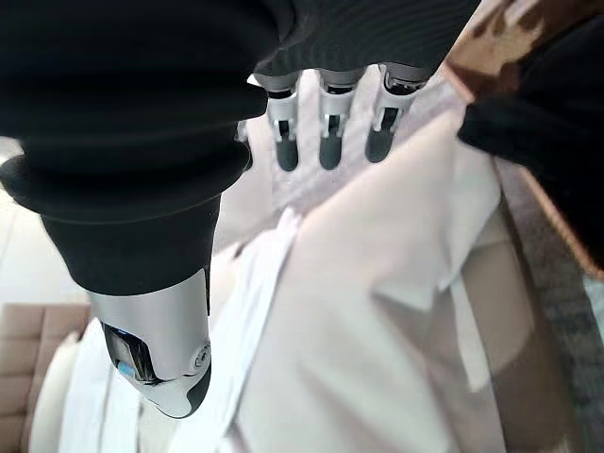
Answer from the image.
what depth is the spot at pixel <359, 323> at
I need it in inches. ~12.8 inches
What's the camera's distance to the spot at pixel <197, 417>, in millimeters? ~394 millimeters
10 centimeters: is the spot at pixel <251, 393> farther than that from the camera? yes
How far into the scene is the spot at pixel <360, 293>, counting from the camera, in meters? ~0.336 meters
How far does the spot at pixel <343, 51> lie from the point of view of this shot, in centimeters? ~9.0 centimeters
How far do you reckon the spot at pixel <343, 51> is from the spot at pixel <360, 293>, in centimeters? ~28.0 centimeters
